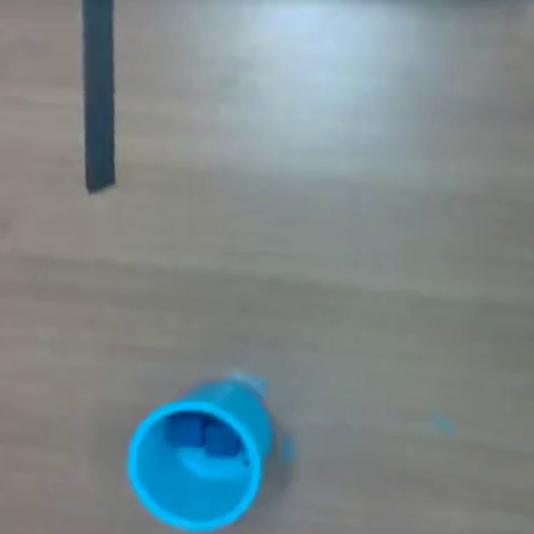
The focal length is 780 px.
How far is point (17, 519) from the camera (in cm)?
68.0
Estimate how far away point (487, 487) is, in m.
0.625
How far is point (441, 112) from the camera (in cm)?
56.7
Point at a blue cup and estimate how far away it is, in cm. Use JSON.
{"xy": [200, 449], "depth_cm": 64.3}
